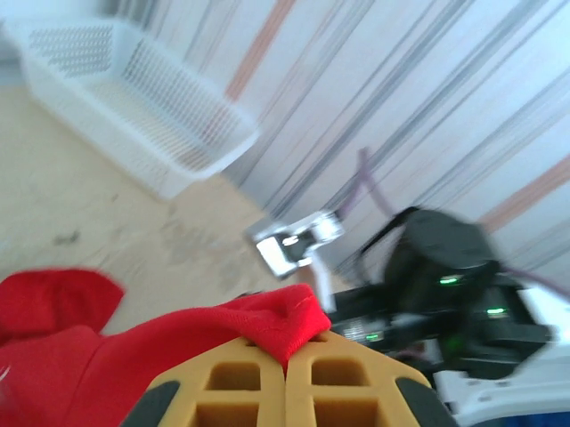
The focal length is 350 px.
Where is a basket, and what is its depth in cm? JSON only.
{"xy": [147, 111], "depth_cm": 68.5}
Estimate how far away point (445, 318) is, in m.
0.27
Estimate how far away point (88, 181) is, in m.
0.51
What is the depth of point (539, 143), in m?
0.54
